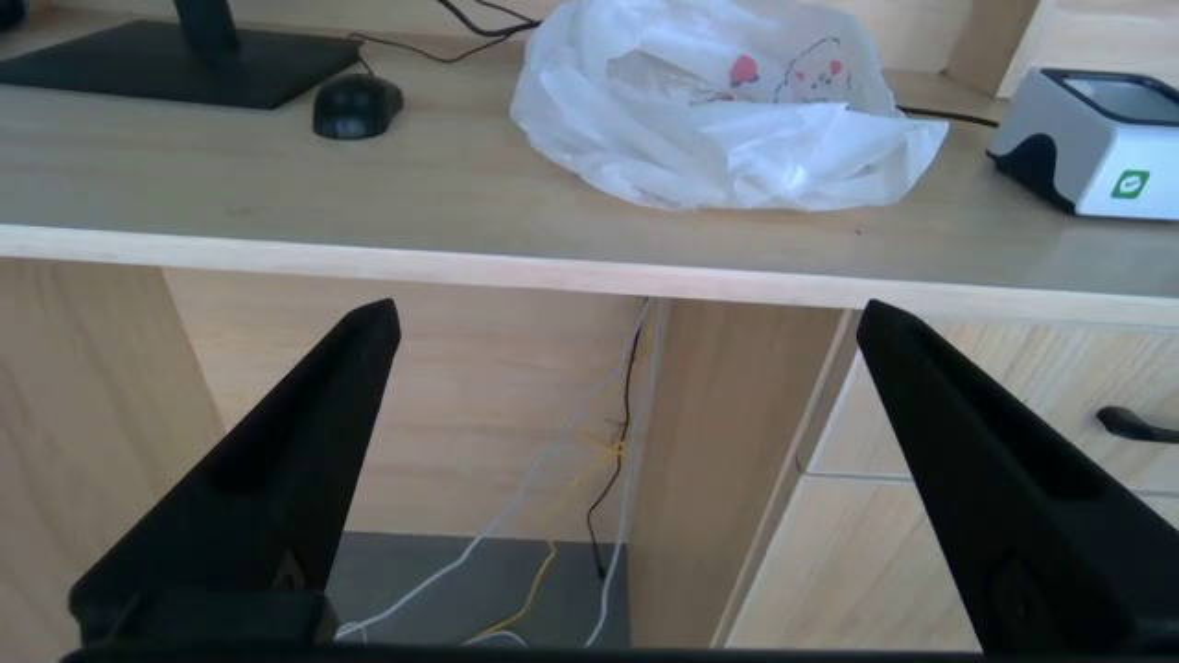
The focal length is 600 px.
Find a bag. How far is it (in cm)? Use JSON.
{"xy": [632, 104], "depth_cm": 31.8}
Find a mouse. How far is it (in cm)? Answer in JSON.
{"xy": [358, 100], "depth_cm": 39.2}
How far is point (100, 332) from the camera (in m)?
0.708
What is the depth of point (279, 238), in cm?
28.7
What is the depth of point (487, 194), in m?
0.339
